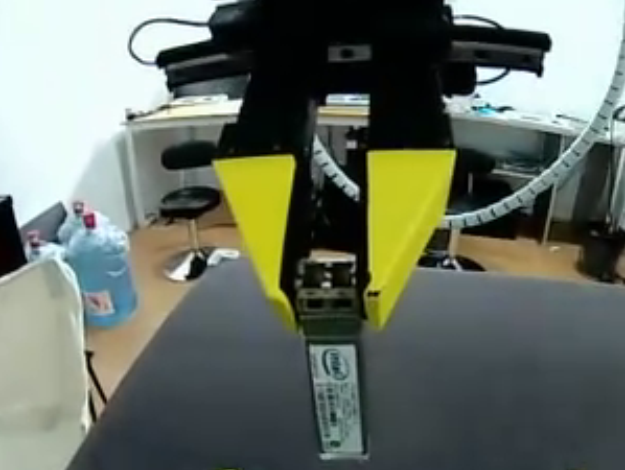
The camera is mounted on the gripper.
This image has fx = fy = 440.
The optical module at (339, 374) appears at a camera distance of 12.0 cm.
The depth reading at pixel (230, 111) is 253.5 cm.
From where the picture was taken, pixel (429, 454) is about 30.6 cm away.
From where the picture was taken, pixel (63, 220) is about 213.9 cm away.
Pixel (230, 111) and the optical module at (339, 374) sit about 258.8 cm from each other.
